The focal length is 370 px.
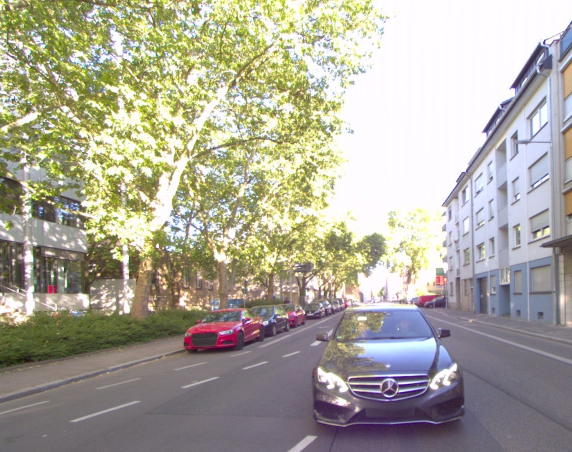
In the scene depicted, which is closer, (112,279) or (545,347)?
(545,347)

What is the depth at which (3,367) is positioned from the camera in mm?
10048

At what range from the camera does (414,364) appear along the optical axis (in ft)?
13.5

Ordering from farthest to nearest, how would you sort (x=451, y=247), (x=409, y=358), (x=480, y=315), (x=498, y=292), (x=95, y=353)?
(x=451, y=247) > (x=480, y=315) > (x=498, y=292) > (x=95, y=353) > (x=409, y=358)

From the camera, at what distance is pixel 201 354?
1318 centimetres

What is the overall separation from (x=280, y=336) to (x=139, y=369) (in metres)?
8.27

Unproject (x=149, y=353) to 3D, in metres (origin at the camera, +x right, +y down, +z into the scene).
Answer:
(-4.45, 4.39, 13.37)

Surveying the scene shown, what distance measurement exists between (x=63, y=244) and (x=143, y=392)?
2540 centimetres

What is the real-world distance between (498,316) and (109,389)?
23.6m

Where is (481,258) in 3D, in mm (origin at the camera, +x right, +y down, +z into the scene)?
(16503, 2510, 28792)

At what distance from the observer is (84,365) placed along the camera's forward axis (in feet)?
36.9

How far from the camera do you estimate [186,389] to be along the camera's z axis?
765 cm

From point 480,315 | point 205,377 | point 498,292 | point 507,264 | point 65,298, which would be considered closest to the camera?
point 205,377

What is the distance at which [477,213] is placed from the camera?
2946 centimetres

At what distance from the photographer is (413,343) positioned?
5.29 m

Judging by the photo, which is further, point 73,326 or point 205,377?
point 73,326

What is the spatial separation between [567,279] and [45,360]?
19102 mm

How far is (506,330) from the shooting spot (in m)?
15.6

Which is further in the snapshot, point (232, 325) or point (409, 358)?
point (232, 325)

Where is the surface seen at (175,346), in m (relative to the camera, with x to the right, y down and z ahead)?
(-4.11, 4.72, 15.06)

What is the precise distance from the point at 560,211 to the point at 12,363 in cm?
1999

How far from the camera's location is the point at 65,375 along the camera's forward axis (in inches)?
393

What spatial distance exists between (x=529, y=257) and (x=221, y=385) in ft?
59.6
